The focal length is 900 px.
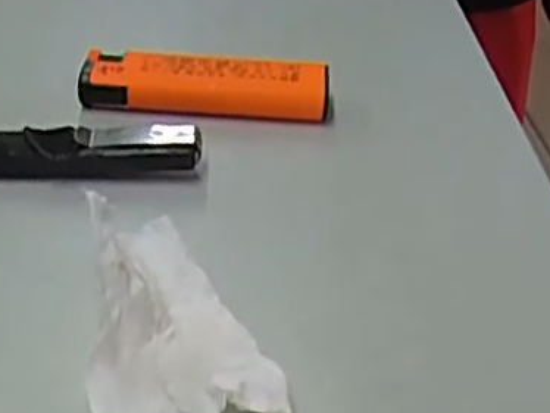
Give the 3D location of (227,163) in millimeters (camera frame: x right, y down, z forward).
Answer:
(-14, -13, 268)

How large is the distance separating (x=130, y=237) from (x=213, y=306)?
0.029m

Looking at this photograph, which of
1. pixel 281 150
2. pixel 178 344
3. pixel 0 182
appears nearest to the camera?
pixel 178 344

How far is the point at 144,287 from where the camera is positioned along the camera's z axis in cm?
20.5

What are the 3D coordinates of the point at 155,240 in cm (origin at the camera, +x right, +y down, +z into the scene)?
(-3.0, 0.9, 22.5)

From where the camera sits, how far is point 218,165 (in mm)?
267

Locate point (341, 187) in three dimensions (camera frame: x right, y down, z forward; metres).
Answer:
(0.020, -0.006, 0.269)

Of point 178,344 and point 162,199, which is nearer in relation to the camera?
point 178,344

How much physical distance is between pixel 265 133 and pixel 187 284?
0.080 m

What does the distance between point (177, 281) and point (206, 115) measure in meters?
0.083

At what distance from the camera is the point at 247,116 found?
28.7 cm

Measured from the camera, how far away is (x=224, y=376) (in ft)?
0.580

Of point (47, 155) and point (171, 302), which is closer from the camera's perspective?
point (171, 302)

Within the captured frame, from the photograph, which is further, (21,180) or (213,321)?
(21,180)

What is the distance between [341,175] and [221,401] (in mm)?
114

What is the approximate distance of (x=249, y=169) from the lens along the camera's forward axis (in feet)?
0.885

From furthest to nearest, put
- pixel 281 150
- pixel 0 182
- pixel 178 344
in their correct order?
pixel 281 150
pixel 0 182
pixel 178 344

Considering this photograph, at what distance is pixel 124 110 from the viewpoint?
288mm

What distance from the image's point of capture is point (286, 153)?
27.8 cm

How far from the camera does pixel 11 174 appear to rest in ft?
0.822

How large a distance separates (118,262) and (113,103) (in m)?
0.101

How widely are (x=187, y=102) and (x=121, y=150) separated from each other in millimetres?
42

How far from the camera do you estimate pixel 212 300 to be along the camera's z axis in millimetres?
217
